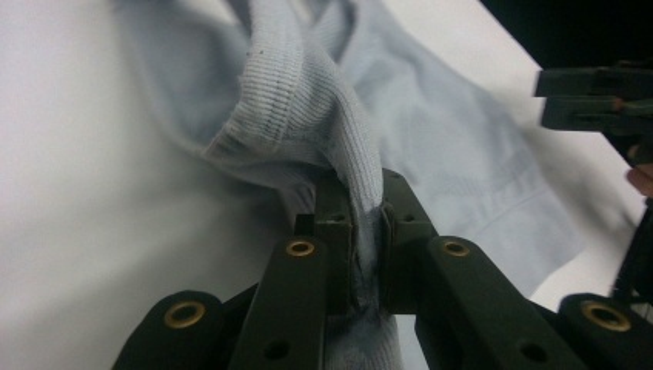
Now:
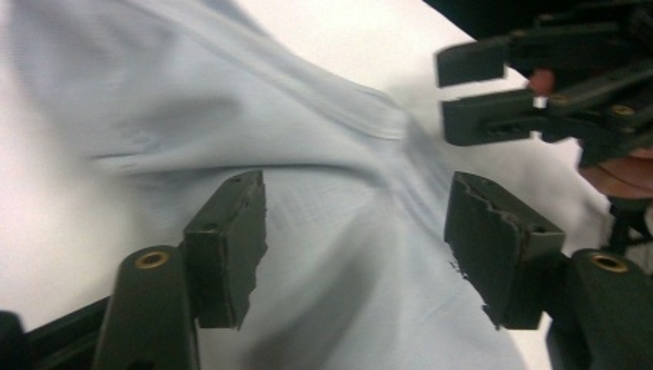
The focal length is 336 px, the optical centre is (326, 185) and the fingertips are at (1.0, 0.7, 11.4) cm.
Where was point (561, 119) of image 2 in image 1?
[631, 118]
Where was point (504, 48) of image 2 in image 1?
[590, 76]
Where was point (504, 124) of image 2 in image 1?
[589, 116]
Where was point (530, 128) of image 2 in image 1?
[607, 122]
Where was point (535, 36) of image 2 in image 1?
[616, 71]
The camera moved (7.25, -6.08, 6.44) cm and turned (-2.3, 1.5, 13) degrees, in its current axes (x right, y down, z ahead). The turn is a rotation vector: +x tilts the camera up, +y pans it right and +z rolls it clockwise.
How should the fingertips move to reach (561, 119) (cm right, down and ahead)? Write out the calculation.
In image 1: (631, 118)
Lens distortion: small
Without the rotation = (631, 118) rotated by (2.3, -1.5, -13) degrees = (595, 40)
Parallax in y = 40 - 119 = -79 px
Pixels from centre = 40 - 185 = -145 px
Depth = (focal length * move down - pixels from centre * move ahead) / parallax = (336 * (-6.08) - (-145) * 6.44) / (-79) = (-2042.88 - (-933.8)) / (-79) = -1109.08 / (-79) = 14.0 cm
Right of the camera = (x - centre x) * depth / focal length = (561 - 326) * 14.0 / 336 = 9.8 cm
Down from the camera = (y - centre y) * depth / focal length = (119 - 185) * 14.0 / 336 = -2.8 cm
From the fingertips = (right, down, depth) - fingertips = (9.8, -2.8, 14.0) - (1.0, 0.7, 11.4) = (8.8, -3.5, 2.6) cm
Between the fingers? no
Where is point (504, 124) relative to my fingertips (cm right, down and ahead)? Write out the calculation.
In image 1: (589, 116)
Lens distortion: small
Without the rotation = (589, 116) rotated by (2.3, -1.5, -13) degrees = (555, 47)
Parallax in y = 47 - 124 = -77 px
Pixels from centre = 47 - 185 = -138 px
Depth = (focal length * move down - pixels from centre * move ahead) / parallax = (336 * (-6.08) - (-138) * 6.44) / (-77) = (-2042.88 - (-888.72)) / (-77) = -1154.16 / (-77) = 15.0 cm
Right of the camera = (x - centre x) * depth / focal length = (504 - 326) * 15.0 / 336 = 7.9 cm
Down from the camera = (y - centre y) * depth / focal length = (124 - 185) * 15.0 / 336 = -2.7 cm
From the fingertips = (right, down, depth) - fingertips = (7.9, -2.7, 15.0) - (1.0, 0.7, 11.4) = (6.9, -3.4, 3.6) cm
Between the fingers? no
